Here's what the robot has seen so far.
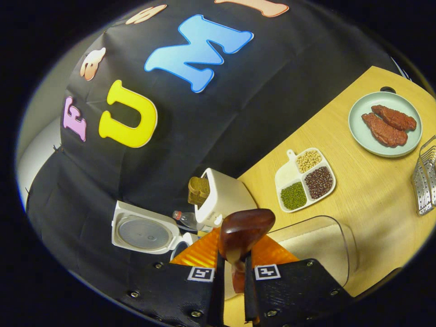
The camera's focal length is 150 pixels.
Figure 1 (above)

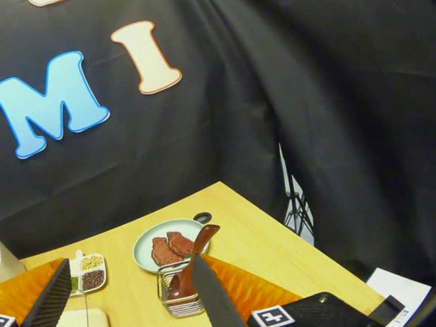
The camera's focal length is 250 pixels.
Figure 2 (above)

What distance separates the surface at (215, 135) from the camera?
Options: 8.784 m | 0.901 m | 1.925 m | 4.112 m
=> 0.901 m
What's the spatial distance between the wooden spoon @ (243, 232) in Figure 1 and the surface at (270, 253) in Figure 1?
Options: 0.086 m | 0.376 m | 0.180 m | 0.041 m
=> 0.041 m
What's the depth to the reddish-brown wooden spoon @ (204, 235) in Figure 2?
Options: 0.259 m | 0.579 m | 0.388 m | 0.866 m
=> 0.388 m
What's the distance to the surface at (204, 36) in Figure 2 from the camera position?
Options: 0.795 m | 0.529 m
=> 0.795 m
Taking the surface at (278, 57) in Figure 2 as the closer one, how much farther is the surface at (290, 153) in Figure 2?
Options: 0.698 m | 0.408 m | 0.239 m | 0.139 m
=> 0.139 m
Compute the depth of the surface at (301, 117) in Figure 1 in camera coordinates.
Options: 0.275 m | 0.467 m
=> 0.467 m
